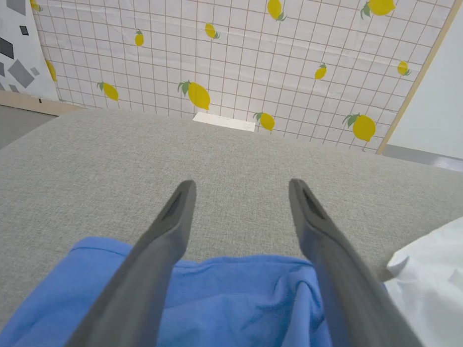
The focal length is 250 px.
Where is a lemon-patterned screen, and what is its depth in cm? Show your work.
Position in the image: (238, 59)
Opposite edges: (56, 76), (421, 76)
Apparent span = 421 - 56 = 365 px
Actual span ≈ 126.5 cm
Depth = focal length · actual span / apparent span = 250 · 126.5 / 365 = 86.6 cm
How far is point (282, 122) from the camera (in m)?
0.896
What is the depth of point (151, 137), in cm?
33.5
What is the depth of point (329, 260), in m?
0.088
